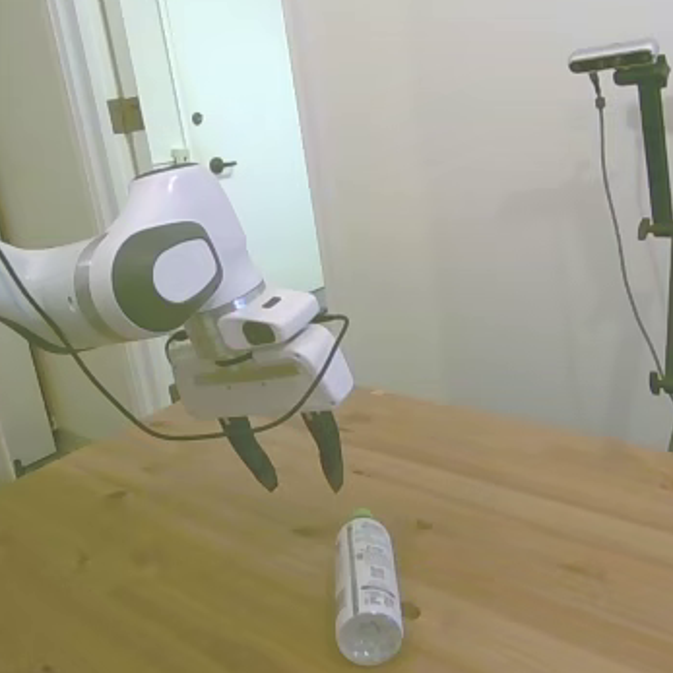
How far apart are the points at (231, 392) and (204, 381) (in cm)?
3.6
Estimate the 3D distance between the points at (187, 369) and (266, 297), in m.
0.129
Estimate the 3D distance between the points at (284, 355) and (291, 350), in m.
0.019
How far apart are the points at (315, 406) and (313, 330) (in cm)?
7.3
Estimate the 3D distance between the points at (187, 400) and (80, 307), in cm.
20.7
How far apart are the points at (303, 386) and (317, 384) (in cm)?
1.7
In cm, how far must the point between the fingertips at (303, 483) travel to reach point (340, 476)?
5.0
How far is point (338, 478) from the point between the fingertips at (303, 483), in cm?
5.0
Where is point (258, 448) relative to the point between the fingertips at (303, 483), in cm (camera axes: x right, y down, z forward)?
-4.8, -3.4, 1.0
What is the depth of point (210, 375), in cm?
77.1
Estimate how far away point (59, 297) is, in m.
0.637
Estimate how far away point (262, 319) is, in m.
0.687
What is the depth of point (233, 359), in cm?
72.4
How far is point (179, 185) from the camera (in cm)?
67.0
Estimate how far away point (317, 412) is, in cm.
72.8
